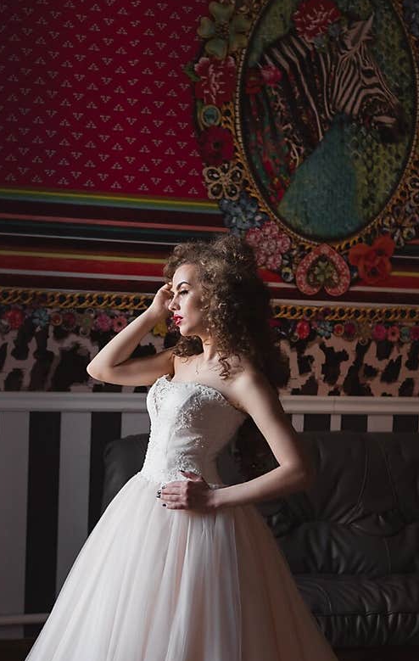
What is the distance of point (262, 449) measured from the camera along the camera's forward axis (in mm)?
2786

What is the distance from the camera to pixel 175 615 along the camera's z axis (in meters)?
2.38

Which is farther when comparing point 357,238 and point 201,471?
point 357,238

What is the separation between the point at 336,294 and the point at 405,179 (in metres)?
0.57

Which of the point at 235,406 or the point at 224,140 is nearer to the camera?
the point at 235,406

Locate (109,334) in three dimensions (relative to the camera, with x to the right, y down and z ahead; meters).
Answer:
(-0.39, 0.02, 4.30)

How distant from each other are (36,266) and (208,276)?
5.69 ft

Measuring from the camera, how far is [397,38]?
4.71 m

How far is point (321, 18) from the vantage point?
461cm

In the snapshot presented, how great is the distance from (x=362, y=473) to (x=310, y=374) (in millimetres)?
501

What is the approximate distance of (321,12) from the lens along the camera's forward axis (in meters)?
4.61

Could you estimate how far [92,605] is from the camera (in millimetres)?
2518

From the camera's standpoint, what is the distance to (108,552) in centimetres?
257

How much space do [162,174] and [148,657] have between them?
242 cm

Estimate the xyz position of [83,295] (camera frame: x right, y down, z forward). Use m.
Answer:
(-0.48, -0.13, 4.28)

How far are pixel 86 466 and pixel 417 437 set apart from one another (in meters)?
1.35

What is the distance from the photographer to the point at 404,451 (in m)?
4.46

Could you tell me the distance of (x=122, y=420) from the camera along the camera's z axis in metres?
4.37

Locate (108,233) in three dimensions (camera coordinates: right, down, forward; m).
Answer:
(-0.39, -0.37, 4.31)

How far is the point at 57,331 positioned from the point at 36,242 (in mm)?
343

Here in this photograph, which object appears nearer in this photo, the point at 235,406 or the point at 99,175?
the point at 235,406
